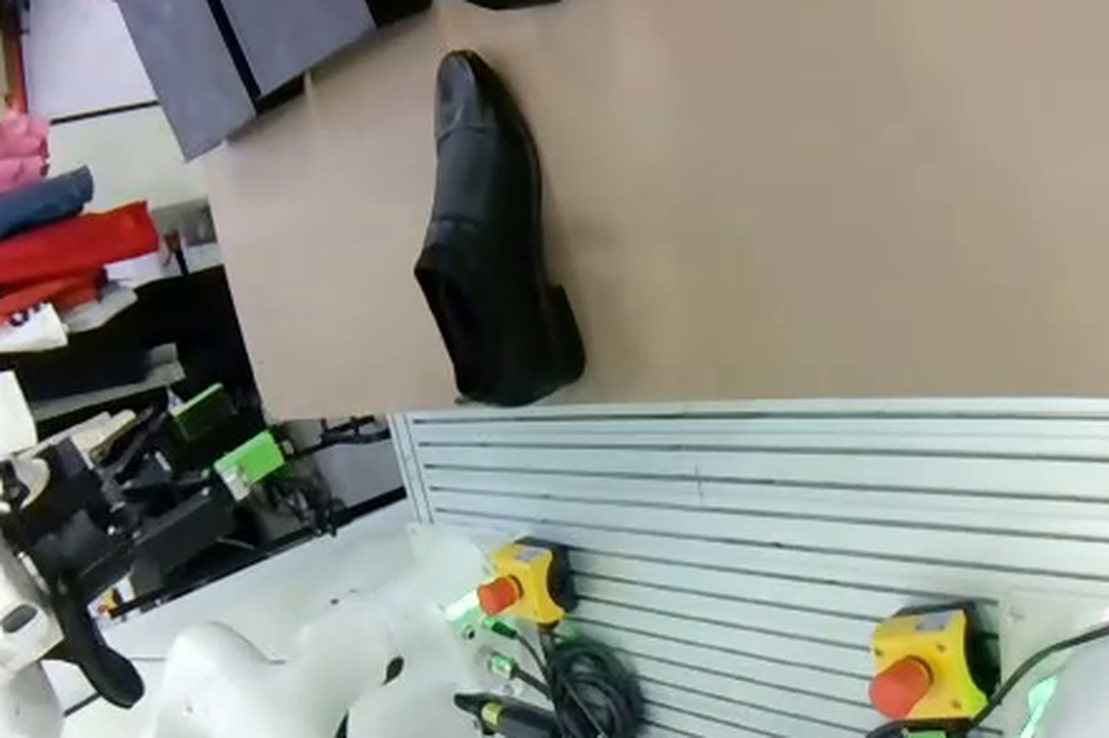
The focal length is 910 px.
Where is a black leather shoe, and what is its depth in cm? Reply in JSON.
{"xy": [503, 320], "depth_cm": 64.1}
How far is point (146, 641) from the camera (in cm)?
114.7
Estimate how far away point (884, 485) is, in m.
0.71
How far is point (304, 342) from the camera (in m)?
0.99
